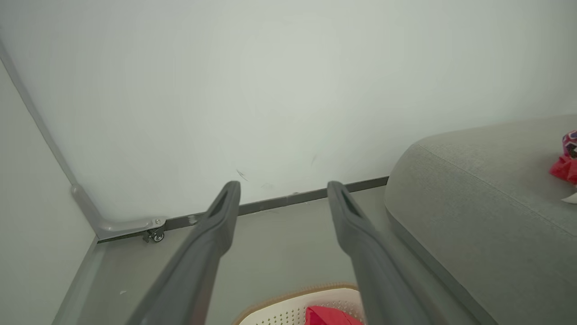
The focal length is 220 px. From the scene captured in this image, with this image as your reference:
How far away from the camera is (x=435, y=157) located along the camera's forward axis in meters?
0.544

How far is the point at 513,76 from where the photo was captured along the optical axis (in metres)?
0.882

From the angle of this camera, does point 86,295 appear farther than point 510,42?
No

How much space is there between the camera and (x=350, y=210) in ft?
0.264

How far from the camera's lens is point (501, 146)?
49.7cm

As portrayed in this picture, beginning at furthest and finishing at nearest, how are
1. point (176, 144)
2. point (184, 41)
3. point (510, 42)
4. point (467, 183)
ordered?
point (510, 42)
point (176, 144)
point (184, 41)
point (467, 183)

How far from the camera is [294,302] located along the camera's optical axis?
1.466ft

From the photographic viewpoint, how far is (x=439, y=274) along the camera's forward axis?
0.568m

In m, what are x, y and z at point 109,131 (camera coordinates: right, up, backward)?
(-0.524, 0.120, -0.622)

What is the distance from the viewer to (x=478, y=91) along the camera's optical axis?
0.874 metres

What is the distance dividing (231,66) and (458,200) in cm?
67.1

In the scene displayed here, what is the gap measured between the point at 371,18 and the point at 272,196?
68.8 cm

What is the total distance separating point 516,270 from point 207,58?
83.9 cm

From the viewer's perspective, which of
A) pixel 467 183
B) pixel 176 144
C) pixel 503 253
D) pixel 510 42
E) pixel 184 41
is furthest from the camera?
pixel 510 42

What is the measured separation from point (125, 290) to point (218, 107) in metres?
0.601

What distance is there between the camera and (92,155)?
638mm

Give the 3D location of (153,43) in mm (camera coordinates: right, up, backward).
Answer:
(-353, 337, -556)

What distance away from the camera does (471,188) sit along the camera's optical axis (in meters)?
0.455

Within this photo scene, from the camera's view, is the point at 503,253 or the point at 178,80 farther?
the point at 178,80

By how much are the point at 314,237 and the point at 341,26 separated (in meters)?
0.681

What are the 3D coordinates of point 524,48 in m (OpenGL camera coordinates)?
(0.960, 0.506, -0.824)

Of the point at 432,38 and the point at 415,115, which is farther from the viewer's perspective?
the point at 415,115

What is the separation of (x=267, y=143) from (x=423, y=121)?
646 mm
